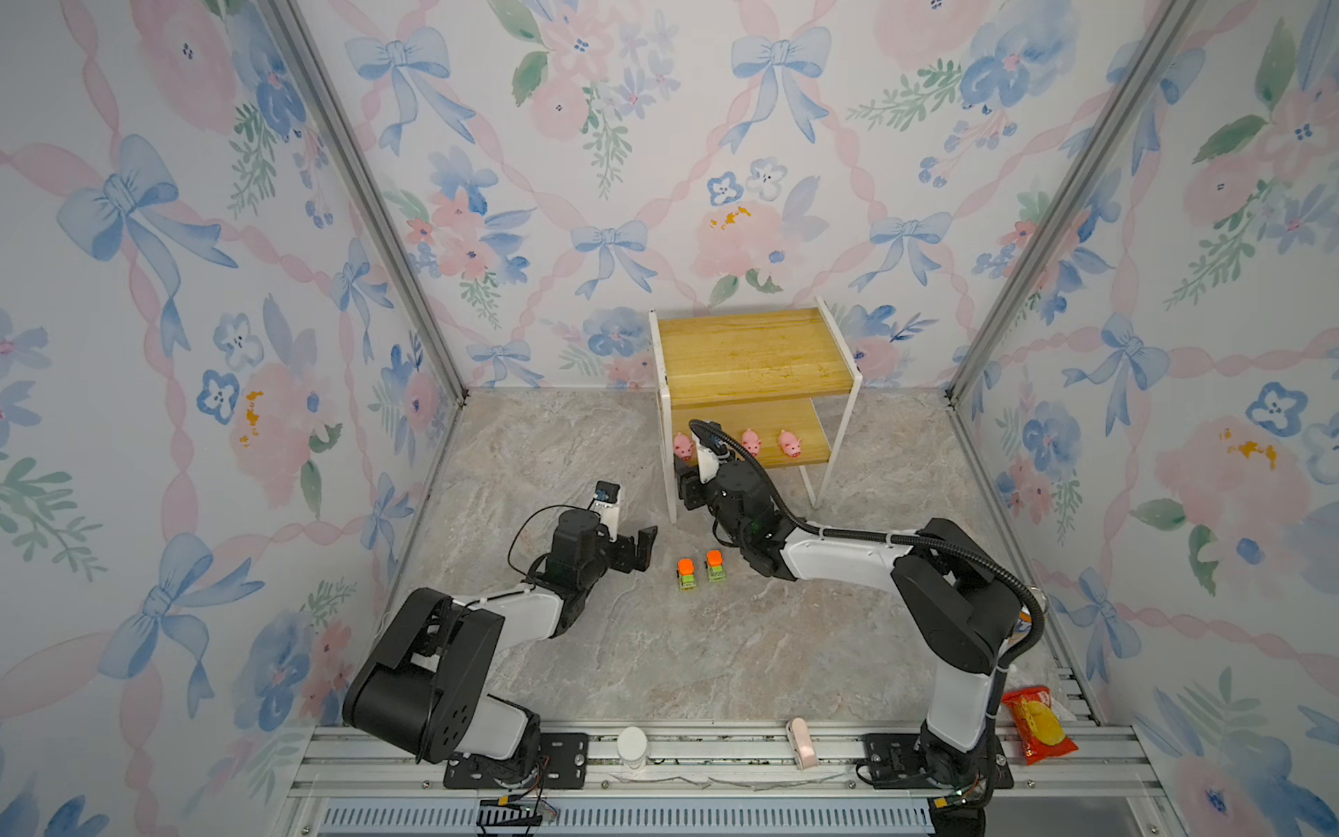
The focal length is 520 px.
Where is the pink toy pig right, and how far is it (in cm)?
(789, 443), 89.4 cm
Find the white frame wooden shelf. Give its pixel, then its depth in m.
(787, 380), 0.782 m
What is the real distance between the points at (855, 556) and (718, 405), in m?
0.295
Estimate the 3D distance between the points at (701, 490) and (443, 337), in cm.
71.2
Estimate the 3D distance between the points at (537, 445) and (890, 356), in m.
0.813
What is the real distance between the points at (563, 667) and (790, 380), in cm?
58.2
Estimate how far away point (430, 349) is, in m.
1.127
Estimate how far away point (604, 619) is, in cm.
89.2
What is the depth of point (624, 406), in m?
1.200
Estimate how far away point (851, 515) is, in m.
1.020
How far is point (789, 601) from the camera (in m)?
0.912
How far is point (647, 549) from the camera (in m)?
0.835
